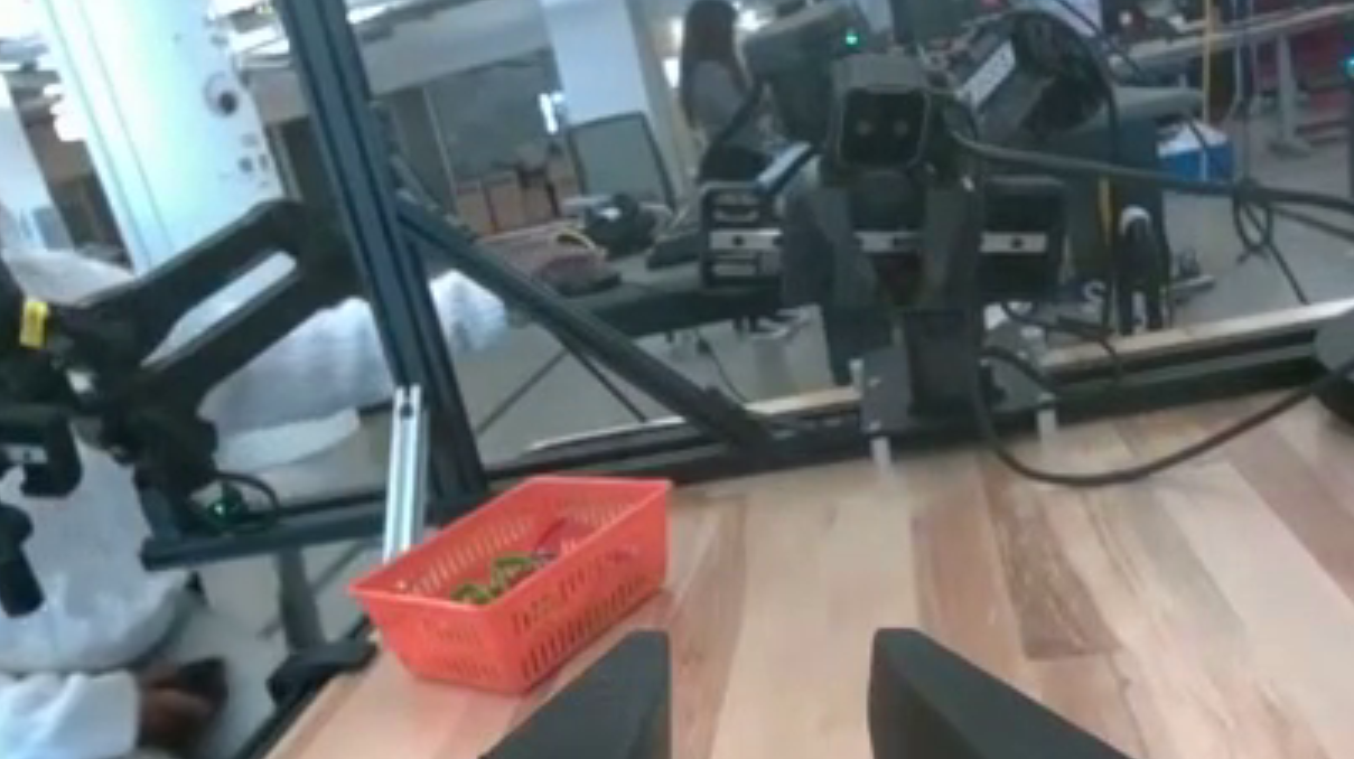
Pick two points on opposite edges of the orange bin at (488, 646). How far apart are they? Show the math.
True span ≈ 16.4 cm
Edge pixels: (400, 659), (669, 500)
Span in pixels = √((669 - 400)² + (659 - 500)²) = 312 px
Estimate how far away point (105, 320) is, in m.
0.804
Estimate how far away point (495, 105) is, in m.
4.385
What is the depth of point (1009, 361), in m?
0.722
